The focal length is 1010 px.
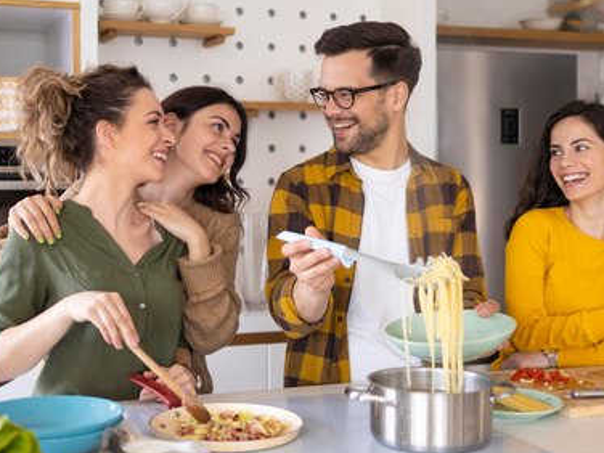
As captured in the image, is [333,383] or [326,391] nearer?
[326,391]

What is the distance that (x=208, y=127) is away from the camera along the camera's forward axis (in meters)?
2.74

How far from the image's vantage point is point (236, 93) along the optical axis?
4347 millimetres

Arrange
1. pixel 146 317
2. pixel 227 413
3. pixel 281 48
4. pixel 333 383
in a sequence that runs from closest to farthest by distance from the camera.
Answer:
pixel 227 413 → pixel 146 317 → pixel 333 383 → pixel 281 48

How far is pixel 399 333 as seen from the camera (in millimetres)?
2203

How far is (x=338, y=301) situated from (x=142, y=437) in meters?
1.06

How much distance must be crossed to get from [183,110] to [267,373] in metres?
1.45

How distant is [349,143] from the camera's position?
2.77 metres

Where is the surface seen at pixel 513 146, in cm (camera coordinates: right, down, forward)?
(97, -37, 468)

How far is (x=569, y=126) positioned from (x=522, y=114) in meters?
1.77

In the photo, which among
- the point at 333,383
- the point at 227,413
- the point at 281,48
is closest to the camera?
the point at 227,413

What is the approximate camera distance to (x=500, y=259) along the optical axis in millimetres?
4735

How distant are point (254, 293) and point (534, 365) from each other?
1.73 meters

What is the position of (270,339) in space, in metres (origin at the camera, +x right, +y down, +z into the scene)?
(-0.12, 0.44, 3.95)

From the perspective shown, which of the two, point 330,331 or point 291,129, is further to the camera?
point 291,129

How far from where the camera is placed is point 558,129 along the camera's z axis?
298 centimetres

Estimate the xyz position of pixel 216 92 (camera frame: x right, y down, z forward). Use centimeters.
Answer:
(-24, -37, 281)

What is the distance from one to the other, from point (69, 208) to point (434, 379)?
3.04 feet

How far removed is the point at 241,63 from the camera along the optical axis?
172 inches

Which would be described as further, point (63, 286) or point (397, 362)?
point (397, 362)

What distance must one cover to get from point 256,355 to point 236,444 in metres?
2.20

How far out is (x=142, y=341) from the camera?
2.28 metres

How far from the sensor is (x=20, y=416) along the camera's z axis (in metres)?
1.74
